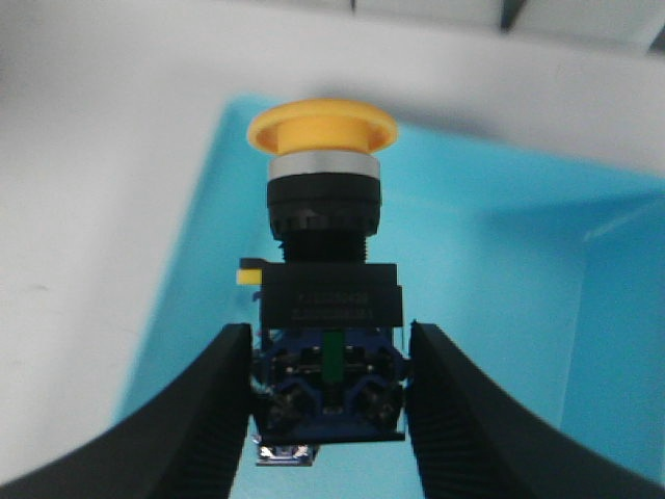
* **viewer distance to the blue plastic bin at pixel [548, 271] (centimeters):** 34
